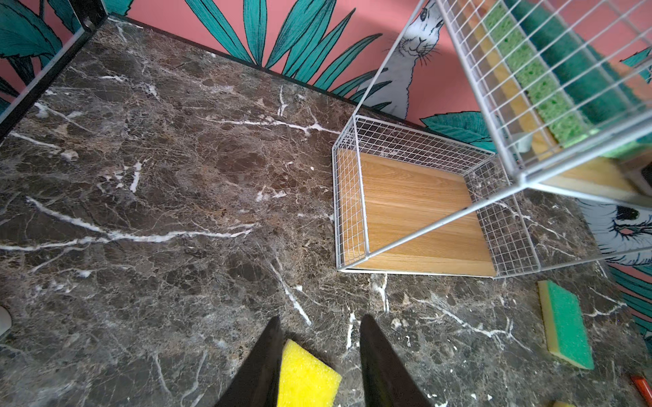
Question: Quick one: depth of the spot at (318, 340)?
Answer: 27.7cm

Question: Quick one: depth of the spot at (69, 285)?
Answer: 22.4cm

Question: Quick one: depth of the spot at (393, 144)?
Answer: 46.8cm

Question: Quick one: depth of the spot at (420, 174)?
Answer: 43.9cm

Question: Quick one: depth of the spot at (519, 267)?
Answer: 44.5cm

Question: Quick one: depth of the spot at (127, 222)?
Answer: 26.1cm

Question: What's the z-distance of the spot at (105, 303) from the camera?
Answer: 22.7cm

